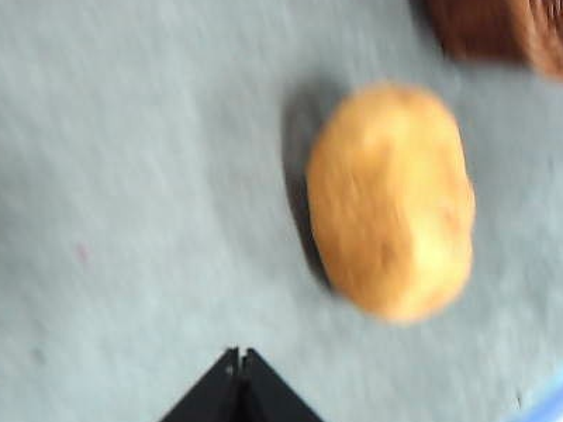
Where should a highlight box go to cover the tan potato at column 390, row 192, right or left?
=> right
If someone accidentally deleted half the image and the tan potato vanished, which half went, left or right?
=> right
